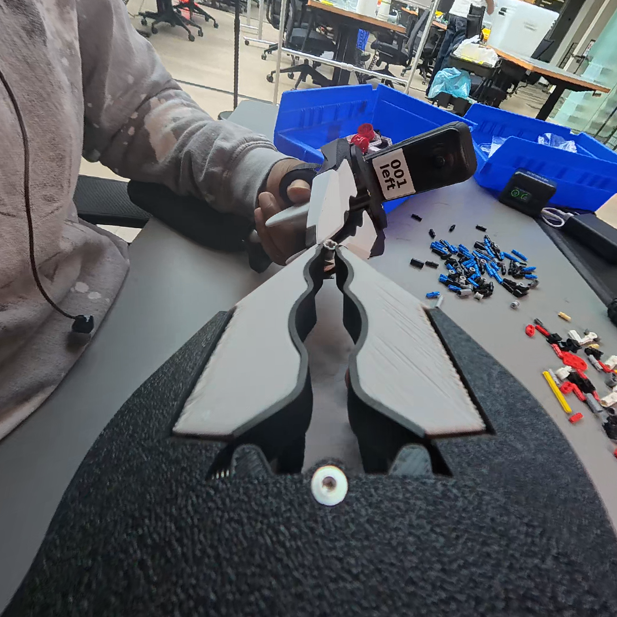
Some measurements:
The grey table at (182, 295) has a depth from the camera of 297 millimeters.
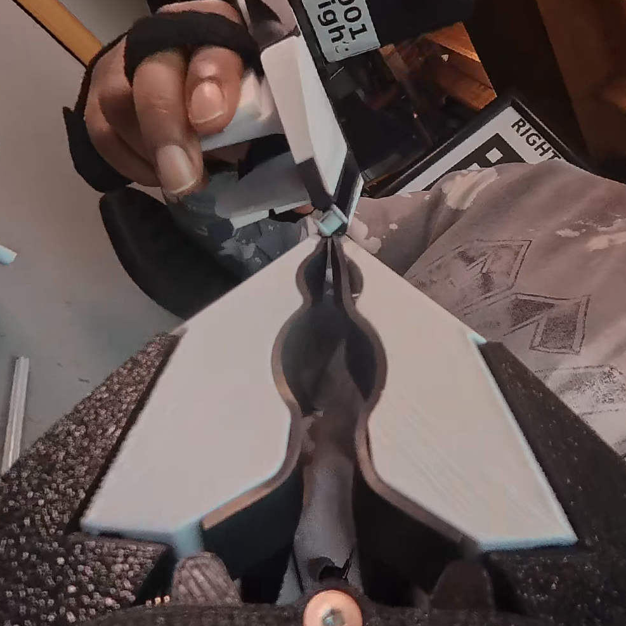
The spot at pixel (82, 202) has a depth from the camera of 357 millimeters.
